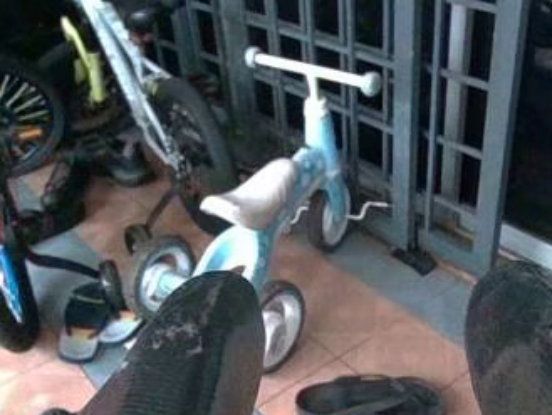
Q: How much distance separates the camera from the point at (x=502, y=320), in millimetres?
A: 85 mm.
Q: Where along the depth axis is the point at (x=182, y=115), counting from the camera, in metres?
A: 1.548 m.
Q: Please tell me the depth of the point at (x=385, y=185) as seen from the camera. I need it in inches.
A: 57.2 in.
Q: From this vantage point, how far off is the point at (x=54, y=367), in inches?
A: 51.6 in.
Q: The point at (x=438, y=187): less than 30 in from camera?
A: Nope.
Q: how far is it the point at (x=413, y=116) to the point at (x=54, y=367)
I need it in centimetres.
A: 82.8 cm.
